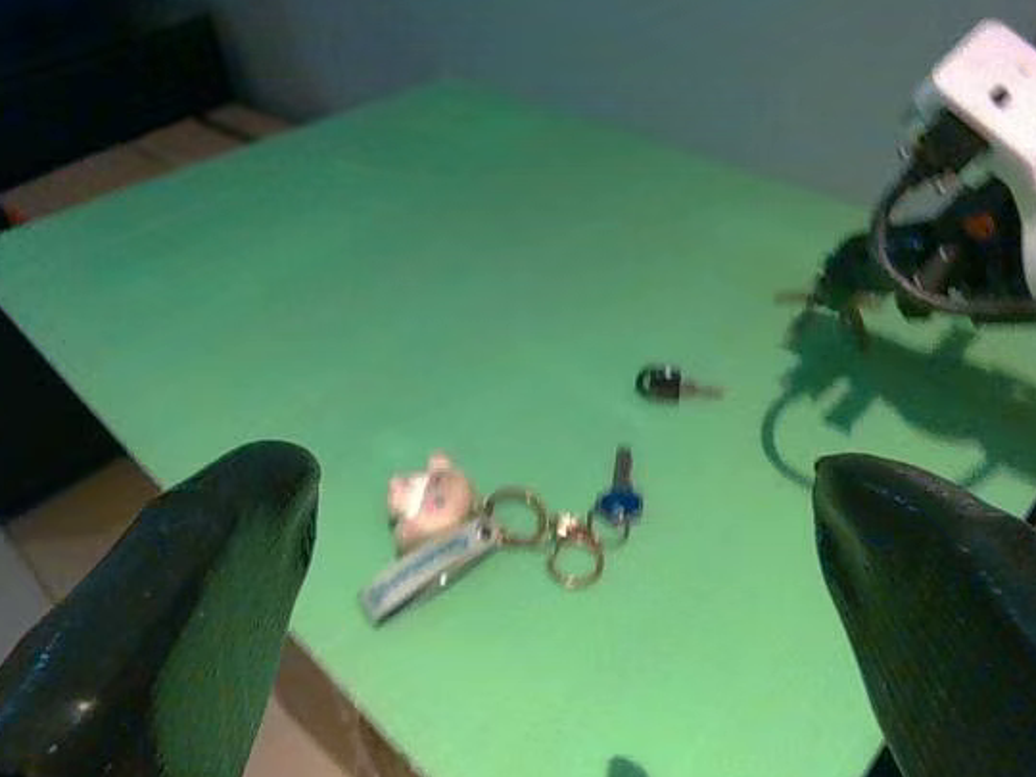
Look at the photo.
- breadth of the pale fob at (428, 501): 0.036 metres
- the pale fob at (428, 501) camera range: 0.319 metres
